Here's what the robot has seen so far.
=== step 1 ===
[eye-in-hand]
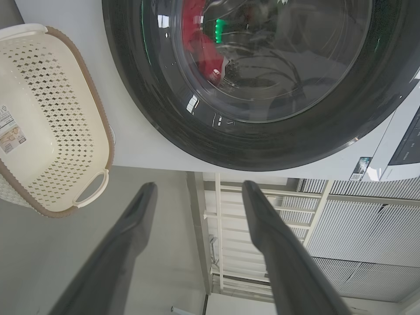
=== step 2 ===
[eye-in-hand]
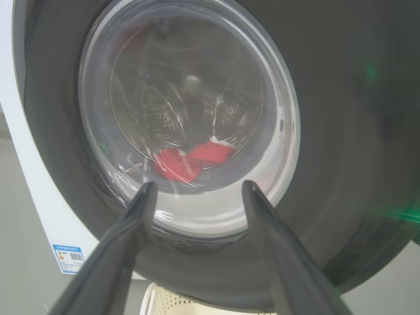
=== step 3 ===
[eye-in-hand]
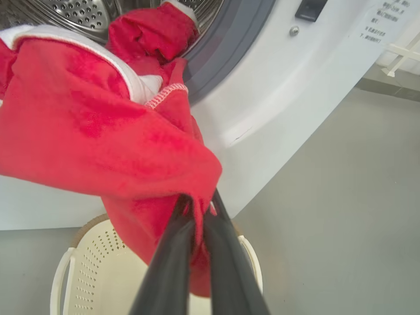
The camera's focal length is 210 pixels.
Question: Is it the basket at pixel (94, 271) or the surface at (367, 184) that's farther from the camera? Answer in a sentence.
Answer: The surface at (367, 184) lies farther out.

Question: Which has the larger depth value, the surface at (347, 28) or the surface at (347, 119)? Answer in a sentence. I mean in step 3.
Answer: I'd go with the surface at (347, 119).

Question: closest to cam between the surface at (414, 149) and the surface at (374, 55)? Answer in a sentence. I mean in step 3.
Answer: Pretty sure it's the surface at (374, 55).

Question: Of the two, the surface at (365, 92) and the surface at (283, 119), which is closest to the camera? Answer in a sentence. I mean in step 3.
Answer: Pretty sure it's the surface at (283, 119).

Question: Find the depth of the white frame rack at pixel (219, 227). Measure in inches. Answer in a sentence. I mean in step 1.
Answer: That's 83.7 in.

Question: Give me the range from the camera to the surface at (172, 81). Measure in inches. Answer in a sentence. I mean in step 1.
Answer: The depth is 16.4 in.

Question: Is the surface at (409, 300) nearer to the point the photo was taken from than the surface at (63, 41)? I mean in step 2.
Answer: no

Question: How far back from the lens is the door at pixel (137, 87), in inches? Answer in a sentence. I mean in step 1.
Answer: Its depth is about 15.7 in.

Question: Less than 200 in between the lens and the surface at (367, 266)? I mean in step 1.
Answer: yes

